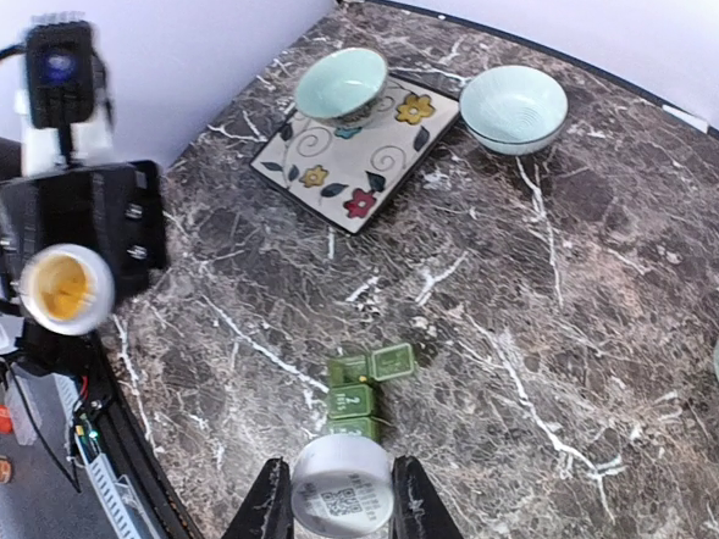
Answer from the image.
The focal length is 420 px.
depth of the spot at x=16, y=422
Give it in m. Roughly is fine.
0.52 m

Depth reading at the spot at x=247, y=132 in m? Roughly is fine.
0.59 m

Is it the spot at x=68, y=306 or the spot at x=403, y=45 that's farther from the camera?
the spot at x=403, y=45

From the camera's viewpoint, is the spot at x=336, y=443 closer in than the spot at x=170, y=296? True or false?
true

